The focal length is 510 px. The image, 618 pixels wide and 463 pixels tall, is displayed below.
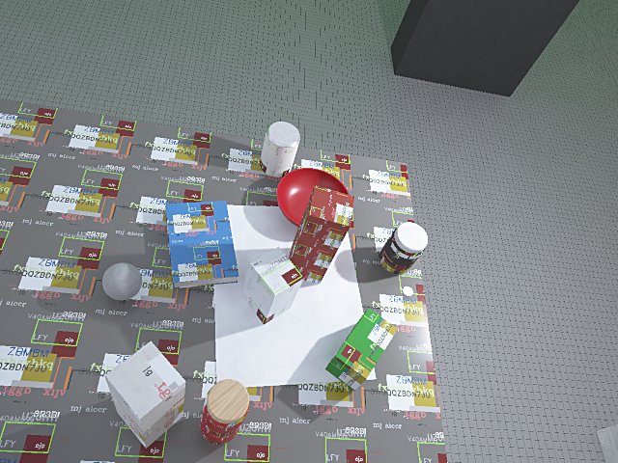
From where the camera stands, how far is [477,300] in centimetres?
185.1

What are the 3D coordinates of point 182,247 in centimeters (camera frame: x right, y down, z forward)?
(-24.3, 3.1, 97.1)

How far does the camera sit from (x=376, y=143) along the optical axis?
7.152 feet

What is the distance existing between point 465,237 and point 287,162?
1.127 meters

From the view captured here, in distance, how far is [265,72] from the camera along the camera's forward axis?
7.434ft

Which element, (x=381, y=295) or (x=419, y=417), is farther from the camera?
(x=381, y=295)

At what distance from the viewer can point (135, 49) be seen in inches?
85.09

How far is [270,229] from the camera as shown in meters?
1.071

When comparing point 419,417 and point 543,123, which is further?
point 543,123

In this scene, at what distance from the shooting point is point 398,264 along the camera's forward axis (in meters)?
1.045

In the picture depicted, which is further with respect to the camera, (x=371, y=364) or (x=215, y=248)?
(x=215, y=248)

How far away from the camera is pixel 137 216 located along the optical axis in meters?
1.017

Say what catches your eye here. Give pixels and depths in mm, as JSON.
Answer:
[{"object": "book", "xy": [200, 244], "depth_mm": 984}, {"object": "box", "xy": [271, 285], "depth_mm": 856}]

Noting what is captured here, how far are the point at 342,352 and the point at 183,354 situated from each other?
0.910ft

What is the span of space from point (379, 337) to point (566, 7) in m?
1.961

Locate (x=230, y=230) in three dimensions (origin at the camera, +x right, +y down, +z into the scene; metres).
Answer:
(-0.158, -0.003, 1.017)

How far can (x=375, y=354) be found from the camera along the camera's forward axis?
88.9cm

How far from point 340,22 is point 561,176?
132.3 cm
